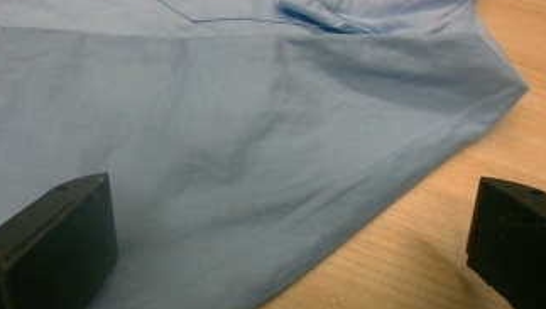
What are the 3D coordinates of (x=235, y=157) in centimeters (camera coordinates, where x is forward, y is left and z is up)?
(9.4, 1.0, -0.1)

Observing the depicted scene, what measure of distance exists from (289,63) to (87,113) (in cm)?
6.5

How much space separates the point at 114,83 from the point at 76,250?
0.068 metres

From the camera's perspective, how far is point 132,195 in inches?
3.45

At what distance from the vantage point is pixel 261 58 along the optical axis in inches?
4.32

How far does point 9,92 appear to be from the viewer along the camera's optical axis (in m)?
0.108

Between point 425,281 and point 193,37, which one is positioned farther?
point 193,37

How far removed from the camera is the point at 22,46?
4.56 inches

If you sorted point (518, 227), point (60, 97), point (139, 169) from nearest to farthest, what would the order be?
point (518, 227), point (139, 169), point (60, 97)

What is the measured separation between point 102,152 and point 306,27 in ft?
0.247

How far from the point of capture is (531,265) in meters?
0.068

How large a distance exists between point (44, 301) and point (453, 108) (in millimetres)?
108

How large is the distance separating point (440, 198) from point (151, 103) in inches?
3.62

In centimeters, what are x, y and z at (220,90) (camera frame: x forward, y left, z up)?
(11.5, 1.7, 2.0)

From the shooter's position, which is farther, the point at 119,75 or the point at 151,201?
the point at 119,75

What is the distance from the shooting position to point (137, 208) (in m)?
0.087

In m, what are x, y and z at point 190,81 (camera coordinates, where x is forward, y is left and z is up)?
(0.119, 0.027, 0.024)

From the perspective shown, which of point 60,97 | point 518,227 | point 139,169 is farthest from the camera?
point 60,97

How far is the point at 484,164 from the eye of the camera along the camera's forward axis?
0.364ft

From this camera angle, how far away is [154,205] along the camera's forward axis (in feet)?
0.287

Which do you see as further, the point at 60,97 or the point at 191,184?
the point at 60,97

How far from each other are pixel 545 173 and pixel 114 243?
125 millimetres

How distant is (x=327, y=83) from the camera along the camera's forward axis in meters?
0.107
